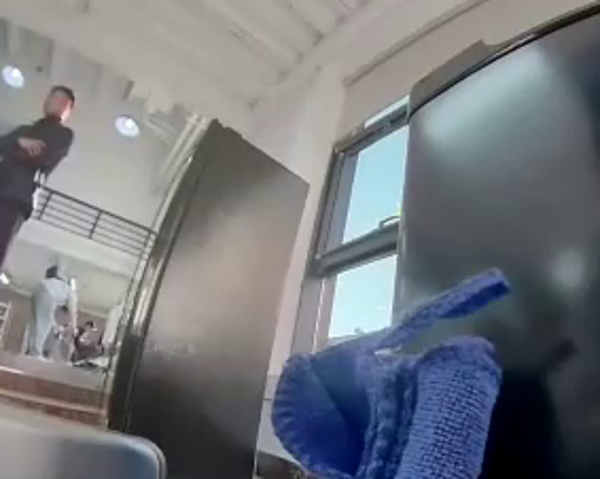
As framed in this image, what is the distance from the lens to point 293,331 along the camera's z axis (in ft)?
5.404

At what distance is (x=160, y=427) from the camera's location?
72.7cm

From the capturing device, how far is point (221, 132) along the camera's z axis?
1.078 metres

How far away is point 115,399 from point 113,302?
6.794 metres

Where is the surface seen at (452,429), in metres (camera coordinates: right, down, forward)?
(0.033, 0.042, 0.057)

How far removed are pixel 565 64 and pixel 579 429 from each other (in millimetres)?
145

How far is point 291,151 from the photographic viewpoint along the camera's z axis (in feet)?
6.797

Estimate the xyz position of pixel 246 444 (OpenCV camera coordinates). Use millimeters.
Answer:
(-186, 577, 829)

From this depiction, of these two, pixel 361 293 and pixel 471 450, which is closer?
pixel 471 450

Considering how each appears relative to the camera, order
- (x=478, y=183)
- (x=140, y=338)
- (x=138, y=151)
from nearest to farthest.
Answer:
(x=478, y=183)
(x=140, y=338)
(x=138, y=151)

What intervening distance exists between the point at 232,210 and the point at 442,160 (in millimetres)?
928

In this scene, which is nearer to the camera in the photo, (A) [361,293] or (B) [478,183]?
(B) [478,183]

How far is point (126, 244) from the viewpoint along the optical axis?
23.141ft

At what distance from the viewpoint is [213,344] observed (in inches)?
34.75

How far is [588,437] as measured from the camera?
0.154ft

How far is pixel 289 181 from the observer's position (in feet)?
3.906

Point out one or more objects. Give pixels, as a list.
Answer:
- cloth (391, 473)

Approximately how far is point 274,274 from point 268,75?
100.27 inches
